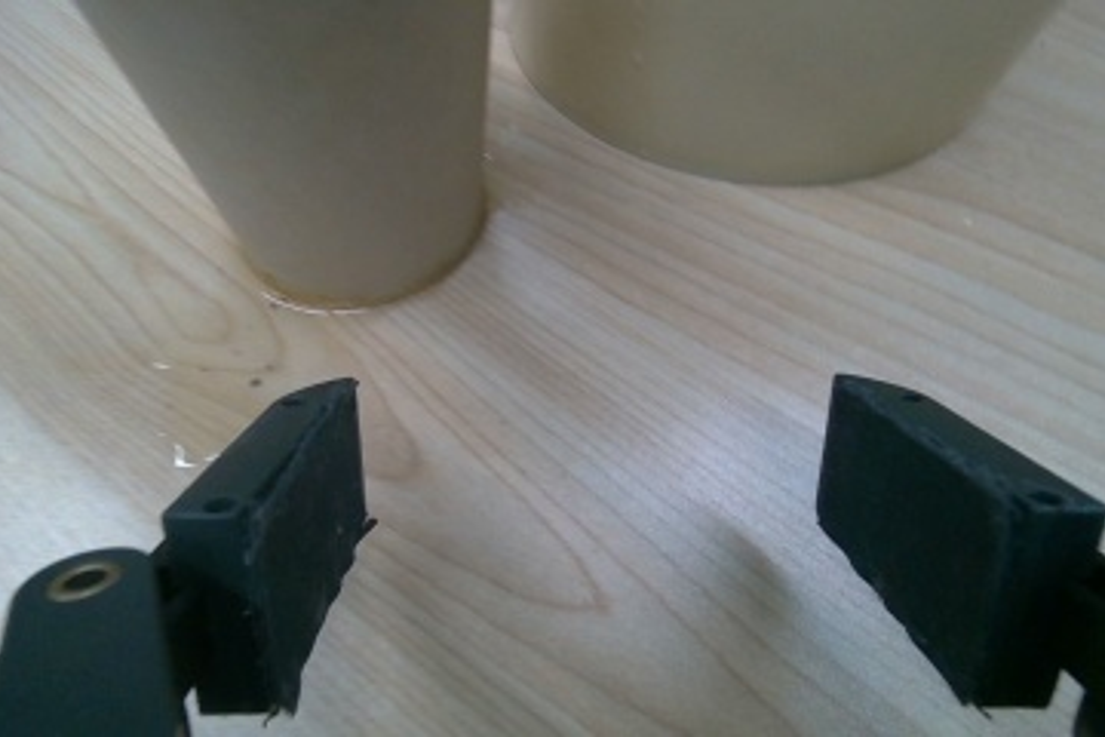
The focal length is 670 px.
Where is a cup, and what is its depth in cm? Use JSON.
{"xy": [753, 90], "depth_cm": 13.8}
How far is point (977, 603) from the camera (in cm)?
6.7
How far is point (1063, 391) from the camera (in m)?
0.132
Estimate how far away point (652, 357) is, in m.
0.135
